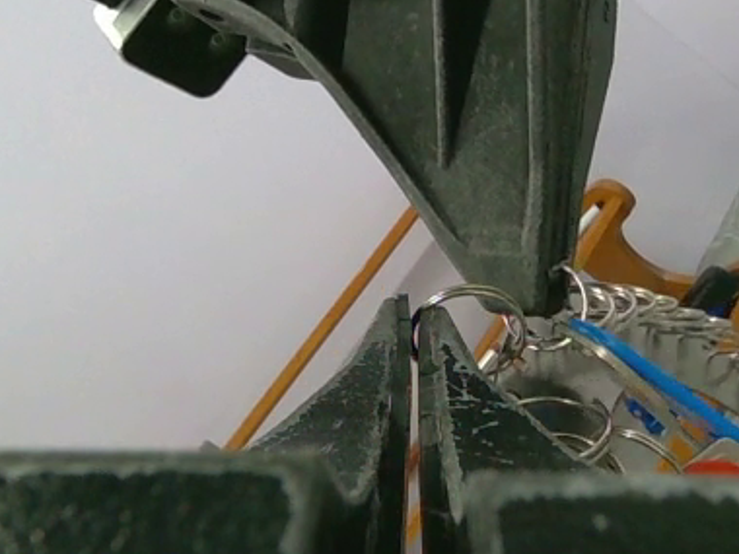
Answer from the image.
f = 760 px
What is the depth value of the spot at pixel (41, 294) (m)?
0.686 meters.

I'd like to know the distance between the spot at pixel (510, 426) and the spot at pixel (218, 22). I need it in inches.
5.7 inches.

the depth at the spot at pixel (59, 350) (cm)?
68.1 centimeters.

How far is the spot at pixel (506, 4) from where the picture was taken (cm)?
15.1 centimeters.

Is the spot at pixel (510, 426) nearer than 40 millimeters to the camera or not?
No.

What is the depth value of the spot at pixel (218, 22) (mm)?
196 millimeters.

